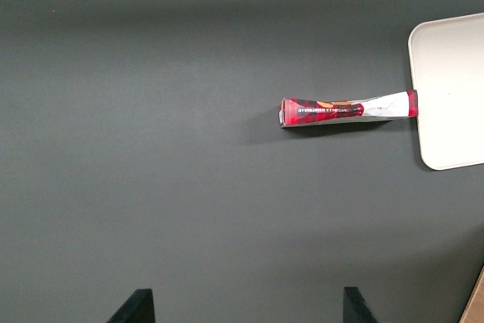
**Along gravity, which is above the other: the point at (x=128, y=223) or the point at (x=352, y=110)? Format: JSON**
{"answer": "point at (x=352, y=110)"}

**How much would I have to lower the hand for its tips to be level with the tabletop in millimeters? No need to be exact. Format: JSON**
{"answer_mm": 435}

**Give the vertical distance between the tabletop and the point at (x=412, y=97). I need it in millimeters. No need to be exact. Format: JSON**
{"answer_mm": 105}

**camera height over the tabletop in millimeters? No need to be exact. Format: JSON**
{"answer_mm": 594}

